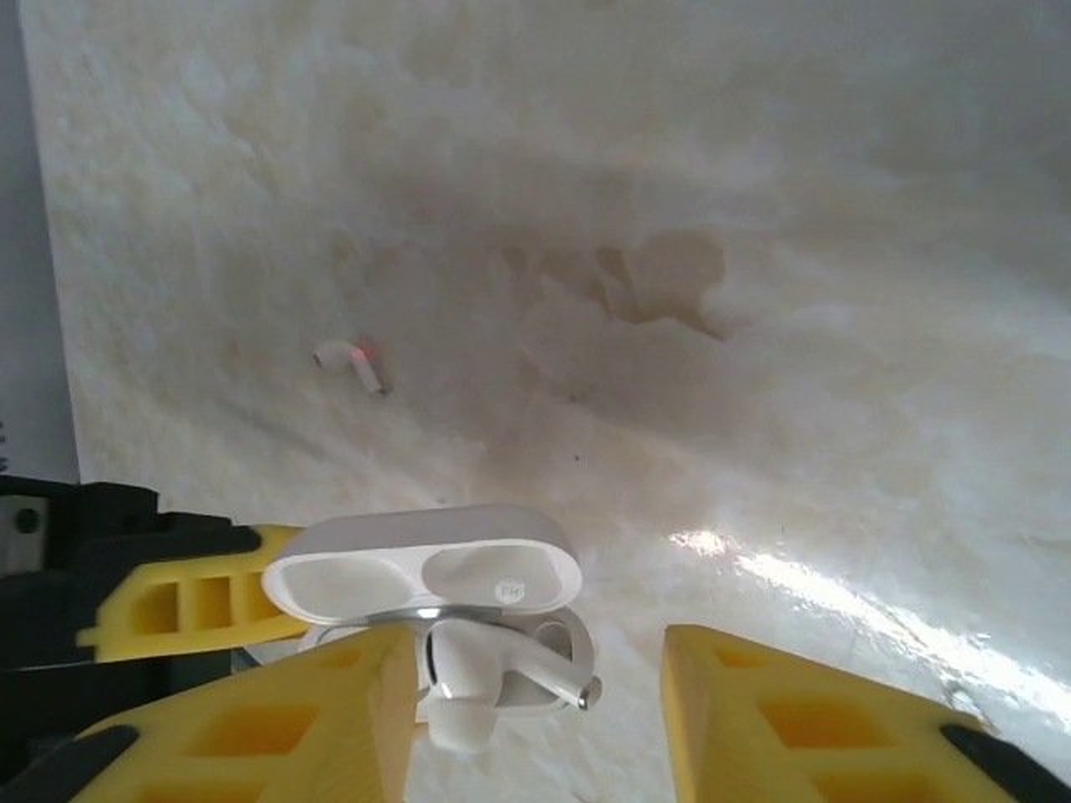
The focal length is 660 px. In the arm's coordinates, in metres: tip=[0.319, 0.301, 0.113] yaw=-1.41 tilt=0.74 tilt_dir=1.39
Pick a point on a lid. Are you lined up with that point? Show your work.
Lid: pixel (489, 556)
Where the gripper would land, going straight down: (796, 478)
Offset right in the picture ≈ -0.023 m
Offset up in the picture ≈ 0.003 m
Picture right, in the arm's axes = (cos(yaw), sin(yaw)) = (cos(-1.41), sin(-1.41)) = (0.160, -0.987)
Picture up, in the arm's axes = (-sin(yaw), cos(yaw)) = (0.987, 0.160)
Move = offset right × picture right + offset up × picture up = -0.023 × (0.160, -0.987) + 0.003 × (0.987, 0.160) = (-0.001, 0.023) m
Target = tip + move = (0.319, 0.301) + (-0.001, 0.023) = (0.318, 0.324) m
Length of the move = √((-0.001)² + 0.023²) = 0.023 m
Lined up (within 0.02 m)? 0.023 ≥ 0.02, so no
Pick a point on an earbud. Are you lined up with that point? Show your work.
Earbud: pixel (471, 656)
Where the gripper would land, going straight down: (796, 478)
Offset right in the picture ≈ -0.024 m
Offset up in the picture ≈ -0.015 m
Picture right, in the arm's axes = (cos(yaw), sin(yaw)) = (cos(-1.41), sin(-1.41)) = (0.160, -0.987)
Picture up, in the arm's axes = (-sin(yaw), cos(yaw)) = (0.987, 0.160)
Move = offset right × picture right + offset up × picture up = -0.024 × (0.160, -0.987) + (-0.015) × (0.987, 0.160) = (-0.019, 0.021) m
Target = tip + move = (0.319, 0.301) + (-0.019, 0.021) = (0.300, 0.322) m
Length of the move = √((-0.019)² + 0.021²) = 0.028 m
Lined up (within 0.02 m)? 0.028 ≥ 0.02, so no
